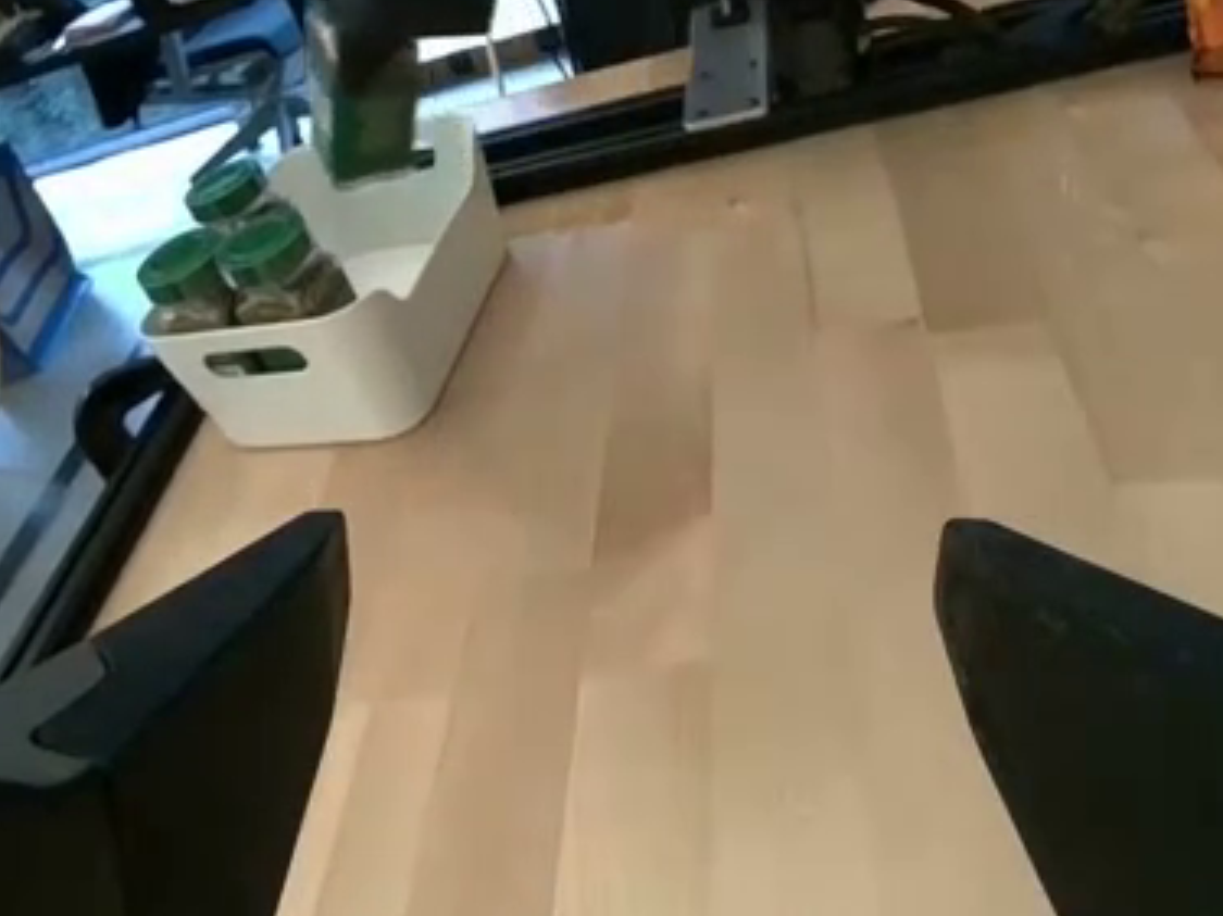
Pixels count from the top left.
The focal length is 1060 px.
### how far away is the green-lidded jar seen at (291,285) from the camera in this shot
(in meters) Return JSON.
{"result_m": 0.484}

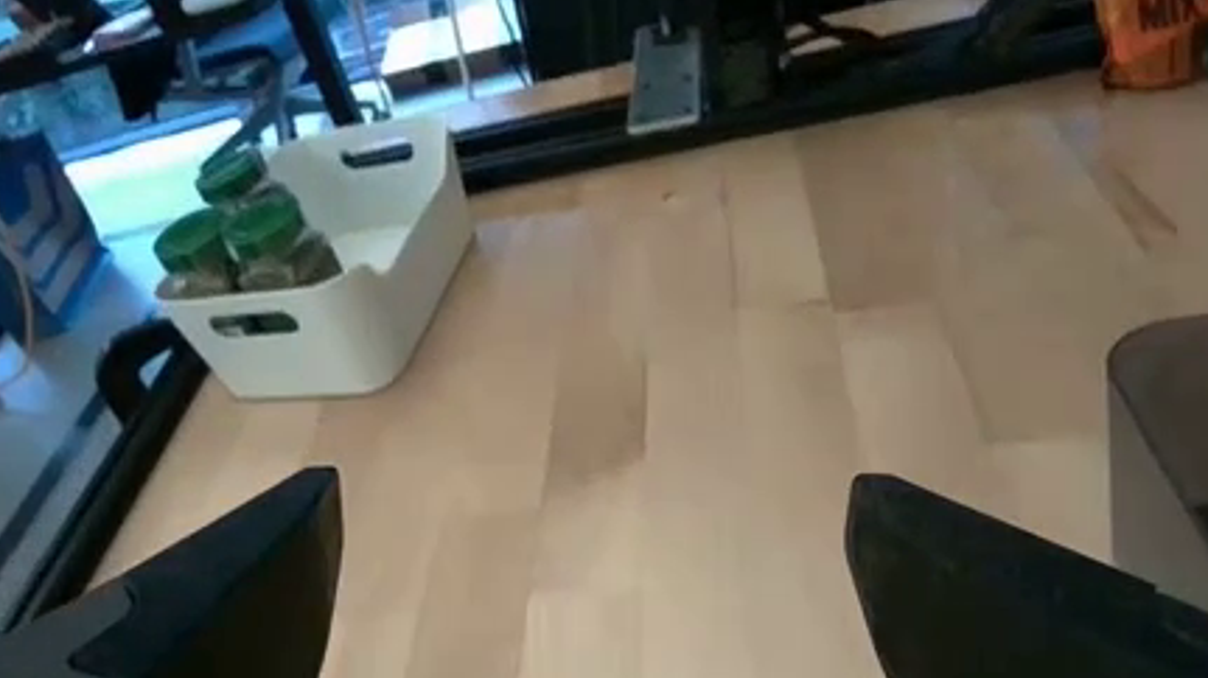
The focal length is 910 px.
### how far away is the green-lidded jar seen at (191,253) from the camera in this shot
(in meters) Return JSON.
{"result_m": 0.485}

